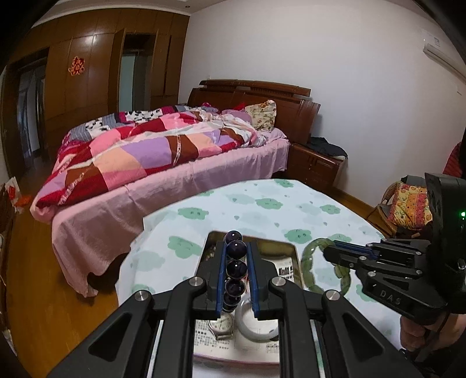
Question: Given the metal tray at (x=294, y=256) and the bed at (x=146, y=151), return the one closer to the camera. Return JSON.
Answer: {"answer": "metal tray"}

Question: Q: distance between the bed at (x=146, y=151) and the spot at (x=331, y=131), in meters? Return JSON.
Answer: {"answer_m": 1.756}

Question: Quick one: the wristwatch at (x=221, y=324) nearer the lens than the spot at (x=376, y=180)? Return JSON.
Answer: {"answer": true}

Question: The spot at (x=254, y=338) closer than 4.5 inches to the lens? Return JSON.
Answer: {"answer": false}

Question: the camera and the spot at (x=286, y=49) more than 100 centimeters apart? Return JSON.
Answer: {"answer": true}

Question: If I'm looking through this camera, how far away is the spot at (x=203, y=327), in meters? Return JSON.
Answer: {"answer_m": 0.182}

